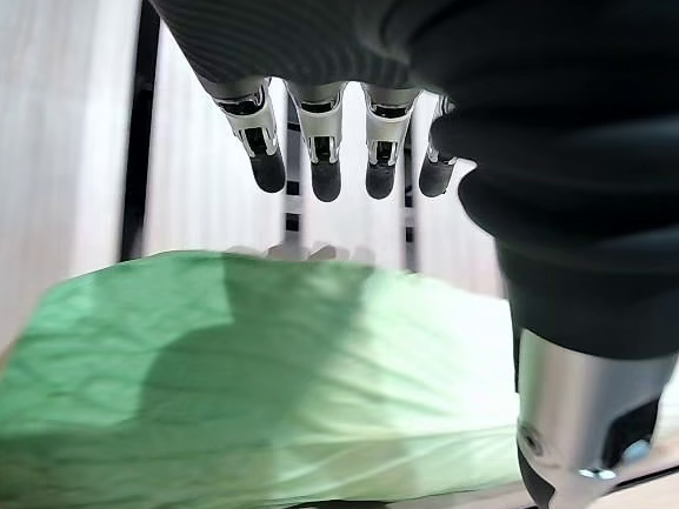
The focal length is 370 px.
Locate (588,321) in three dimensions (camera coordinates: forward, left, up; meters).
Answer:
(0.066, -0.046, -0.013)

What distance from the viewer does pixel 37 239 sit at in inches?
7.20

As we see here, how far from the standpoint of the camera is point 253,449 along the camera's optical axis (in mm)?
130

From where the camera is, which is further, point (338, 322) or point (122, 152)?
point (122, 152)

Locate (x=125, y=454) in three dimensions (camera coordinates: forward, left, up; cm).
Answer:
(11.8, 6.8, -6.4)

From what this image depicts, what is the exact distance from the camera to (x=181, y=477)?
0.120 metres

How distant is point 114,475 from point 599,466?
5.33 inches

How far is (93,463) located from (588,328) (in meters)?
0.141

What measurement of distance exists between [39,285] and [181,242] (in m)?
0.065

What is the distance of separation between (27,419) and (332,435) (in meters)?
0.098

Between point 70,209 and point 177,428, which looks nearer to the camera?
point 177,428

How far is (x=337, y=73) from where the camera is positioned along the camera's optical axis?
3.56 inches

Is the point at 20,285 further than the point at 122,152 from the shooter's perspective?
No

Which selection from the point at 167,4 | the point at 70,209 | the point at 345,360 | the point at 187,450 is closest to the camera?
the point at 167,4

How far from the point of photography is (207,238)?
0.220m

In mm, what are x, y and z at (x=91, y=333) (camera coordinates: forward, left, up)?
(132, 86, -28)

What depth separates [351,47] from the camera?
7.8 cm

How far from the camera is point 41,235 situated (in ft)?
0.605

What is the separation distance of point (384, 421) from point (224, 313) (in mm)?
78

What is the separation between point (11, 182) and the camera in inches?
7.17

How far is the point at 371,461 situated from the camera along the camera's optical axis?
0.466 ft

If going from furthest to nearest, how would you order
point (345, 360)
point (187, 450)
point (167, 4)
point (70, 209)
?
point (70, 209), point (345, 360), point (187, 450), point (167, 4)

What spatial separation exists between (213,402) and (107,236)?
0.118 metres
